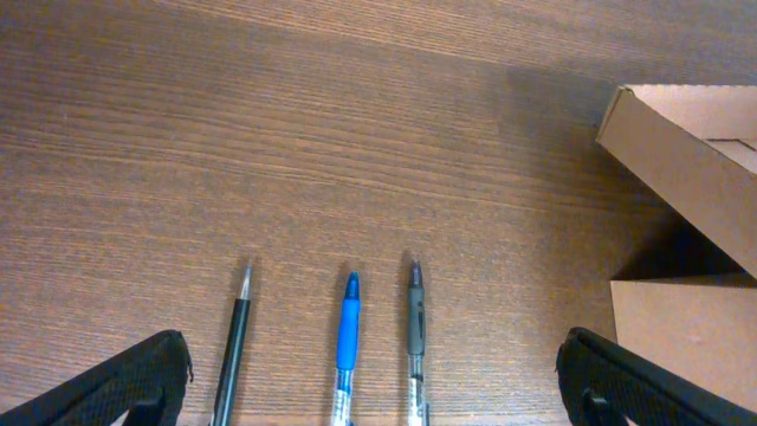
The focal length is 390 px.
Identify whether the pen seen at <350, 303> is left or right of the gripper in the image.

I'm going with left.

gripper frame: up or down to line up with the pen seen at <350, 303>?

Shift down.

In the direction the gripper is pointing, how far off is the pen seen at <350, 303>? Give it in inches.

Roughly 4.5 in ahead of the tips.

